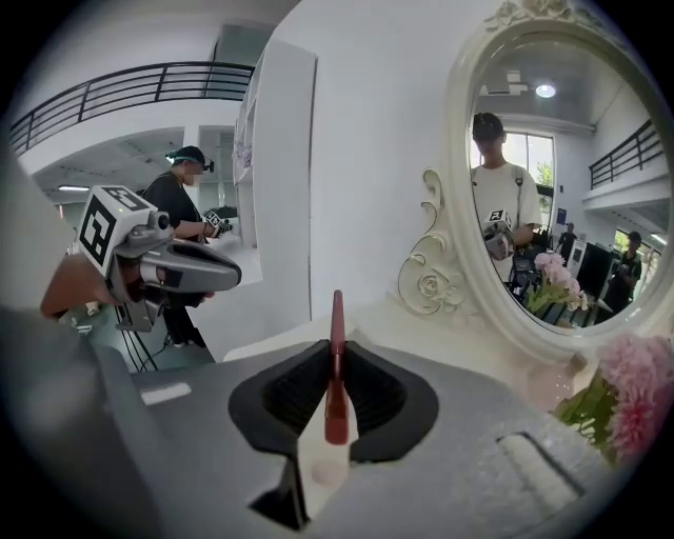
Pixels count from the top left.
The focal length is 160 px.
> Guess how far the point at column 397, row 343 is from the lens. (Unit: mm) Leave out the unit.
279
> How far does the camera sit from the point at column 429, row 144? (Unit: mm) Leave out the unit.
268
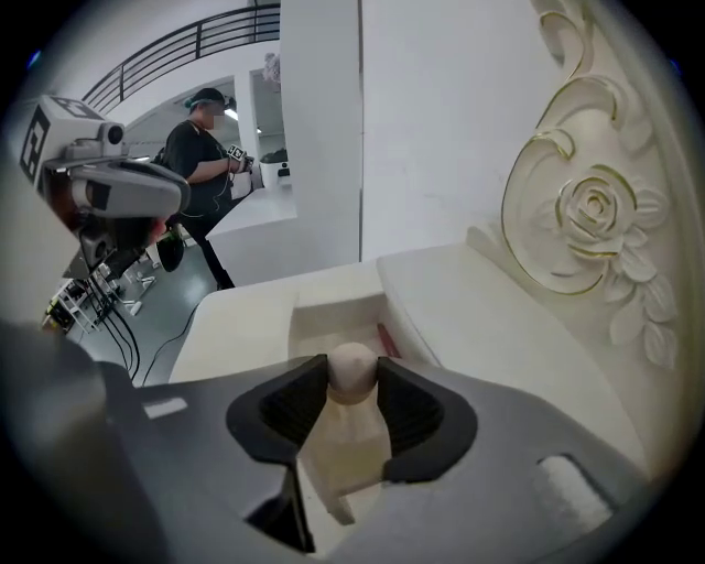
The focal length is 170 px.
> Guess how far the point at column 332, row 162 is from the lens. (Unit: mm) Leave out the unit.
495
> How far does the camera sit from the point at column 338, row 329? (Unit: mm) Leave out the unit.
186
